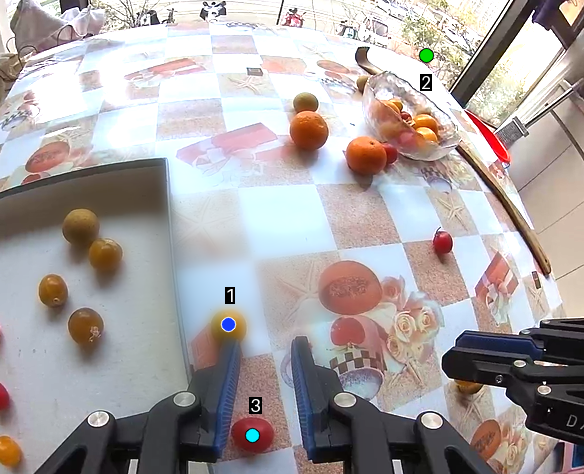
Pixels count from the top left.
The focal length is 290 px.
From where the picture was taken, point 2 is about two hundred thirty-nine centimetres away.
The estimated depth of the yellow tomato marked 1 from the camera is fifteen centimetres.
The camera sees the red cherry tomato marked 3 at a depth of thirteen centimetres.
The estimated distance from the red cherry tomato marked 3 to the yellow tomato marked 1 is six centimetres.
